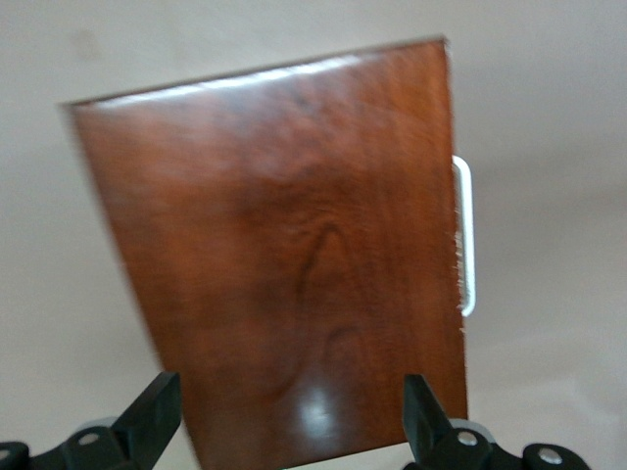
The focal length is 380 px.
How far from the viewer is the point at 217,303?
0.970 feet

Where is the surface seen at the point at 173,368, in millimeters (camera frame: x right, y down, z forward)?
(-117, 106, 310)

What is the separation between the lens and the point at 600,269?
56.7 centimetres

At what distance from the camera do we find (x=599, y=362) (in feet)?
2.044

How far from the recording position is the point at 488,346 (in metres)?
0.591

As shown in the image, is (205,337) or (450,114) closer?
(450,114)

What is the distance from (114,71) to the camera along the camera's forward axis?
16.69 inches

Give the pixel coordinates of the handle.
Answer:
[464,236]

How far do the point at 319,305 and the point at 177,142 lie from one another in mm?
161

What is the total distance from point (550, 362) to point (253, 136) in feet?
2.018

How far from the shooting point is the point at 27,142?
43.8 centimetres

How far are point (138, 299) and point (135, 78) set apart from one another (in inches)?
10.88

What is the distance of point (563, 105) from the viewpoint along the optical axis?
0.484m

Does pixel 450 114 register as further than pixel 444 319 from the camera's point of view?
No

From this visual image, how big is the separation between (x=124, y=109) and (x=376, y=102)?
0.169 metres

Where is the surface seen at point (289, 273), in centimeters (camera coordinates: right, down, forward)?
(-2.1, 2.7, 29.4)

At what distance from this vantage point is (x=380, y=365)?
0.331 m

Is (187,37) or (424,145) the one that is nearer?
(424,145)
